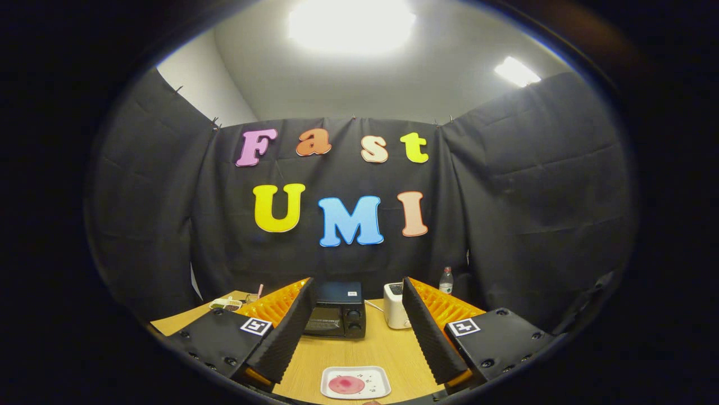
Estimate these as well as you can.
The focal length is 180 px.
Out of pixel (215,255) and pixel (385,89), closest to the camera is pixel (215,255).
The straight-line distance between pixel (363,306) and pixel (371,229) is 57.8 cm.
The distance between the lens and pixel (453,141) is 110.7 cm.
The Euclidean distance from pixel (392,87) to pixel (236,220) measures 211.8 cm.
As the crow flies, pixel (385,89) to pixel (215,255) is 236.8 cm.
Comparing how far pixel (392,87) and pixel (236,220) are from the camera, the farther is pixel (392,87).
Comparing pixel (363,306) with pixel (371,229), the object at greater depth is pixel (371,229).
